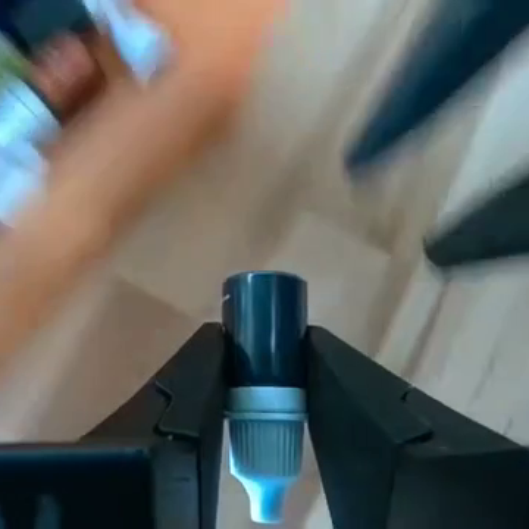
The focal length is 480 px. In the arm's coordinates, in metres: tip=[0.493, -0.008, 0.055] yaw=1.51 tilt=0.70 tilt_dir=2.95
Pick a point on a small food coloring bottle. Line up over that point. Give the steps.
Small food coloring bottle: at (266, 326)
Spot straight below the gripper: (273, 352)
Offset right in the image ≈ -0.005 m
Offset up in the image ≈ 0.002 m
Image right, in the arm's axes = (cos(yaw), sin(yaw)) = (cos(1.51), sin(1.51)) = (0.061, 0.998)
Image up, in the arm's axes = (-sin(yaw), cos(yaw)) = (-0.998, 0.061)
Move = offset right · image right + offset up · image up = -0.005 · (0.061, 0.998) + 0.002 · (-0.998, 0.061) = (-0.002, -0.005) m
Goal = tip + move = (0.493, -0.008) + (-0.002, -0.005) = (0.491, -0.013) m
Distance to move = √((-0.002)² + (-0.005)²) = 0.005 m
Lined up already (within 0.02 m)? 0.005 < 0.02, so yes
